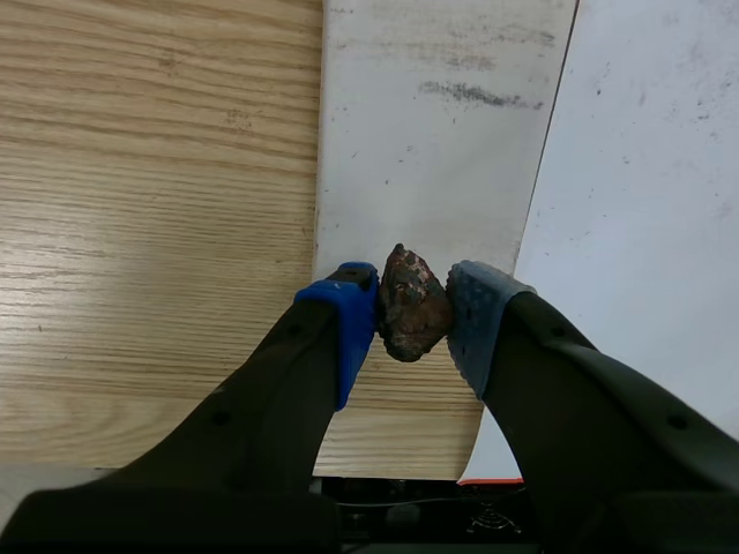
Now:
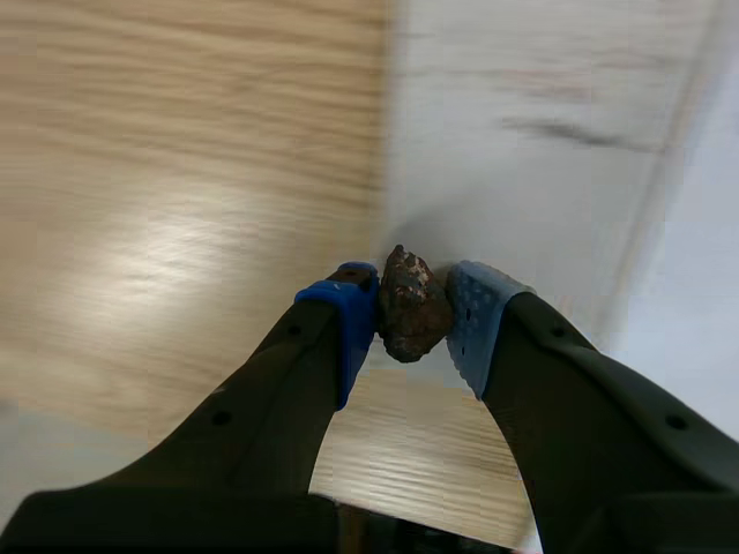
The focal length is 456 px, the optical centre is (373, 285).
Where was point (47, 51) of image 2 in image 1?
out of view
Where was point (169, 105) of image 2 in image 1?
[80, 81]
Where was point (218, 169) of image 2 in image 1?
[143, 147]
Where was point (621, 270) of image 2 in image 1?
[527, 212]
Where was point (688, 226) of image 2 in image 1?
[571, 174]
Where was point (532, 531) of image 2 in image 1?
[470, 460]
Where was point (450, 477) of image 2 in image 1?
[396, 425]
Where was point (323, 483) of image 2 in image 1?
hidden
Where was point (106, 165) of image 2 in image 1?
[4, 150]
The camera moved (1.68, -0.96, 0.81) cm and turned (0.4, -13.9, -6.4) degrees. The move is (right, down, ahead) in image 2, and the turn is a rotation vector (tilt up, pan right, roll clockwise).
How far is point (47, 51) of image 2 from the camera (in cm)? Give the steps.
Same point in image 1: out of view, so can't triangulate
Depth by eye: about 12.8 cm
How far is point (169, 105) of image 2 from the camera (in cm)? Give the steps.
Same point in image 1: (80, 81)
Lens distortion: small
Without the rotation = (80, 81) rotated by (-0.4, 13.9, 6.4) degrees = (239, 84)
Disparity in x = 239 - 169 = 70 px
Pixels from centre = 239 - 373 = -134 px
Depth = (focal length * move right - pixels from centre * move ahead) / disparity = (456 * 1.68 - (-134) * 0.81) / 70 = (766.08 - (-108.54)) / 70 = 874.62 / 70 = 12.5 cm
